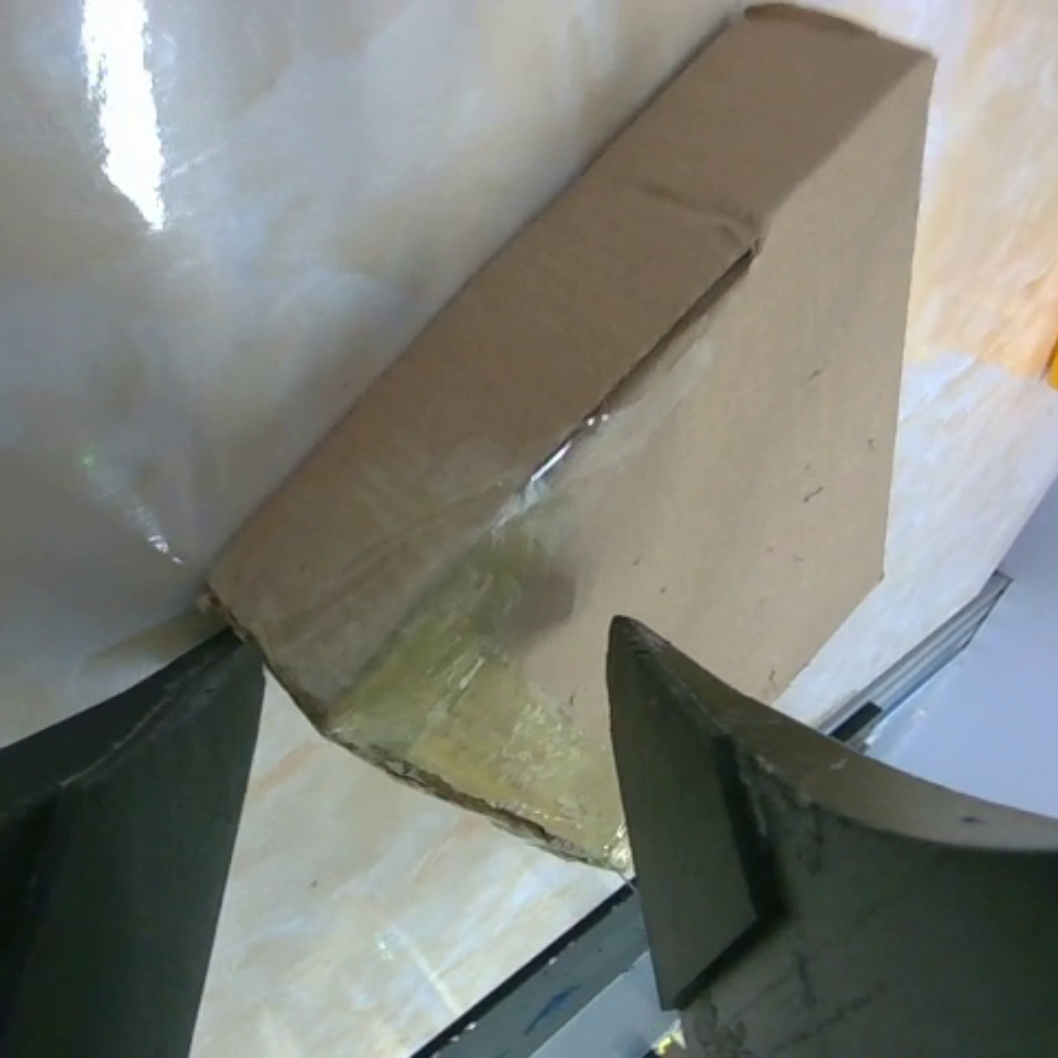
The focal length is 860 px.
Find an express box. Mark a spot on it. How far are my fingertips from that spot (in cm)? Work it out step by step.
Where the fingertips would meet: pixel (424, 641), depth ≈ 14.9 cm
Express box: pixel (695, 422), depth ≈ 14.0 cm
Ahead = object depth − fingertip depth = 14.0 − 14.9 = -0.9 cm
Right of the fingertips ≈ 4.4 cm
Down from the fingertips ≈ -3.7 cm
Straight-line distance = √(ahead² + right² + down²) = √((-0.9)² + 4.4² + (-3.7)²) = 5.8 cm
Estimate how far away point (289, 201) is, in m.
0.11
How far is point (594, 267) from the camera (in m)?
0.13
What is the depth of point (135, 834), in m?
0.09
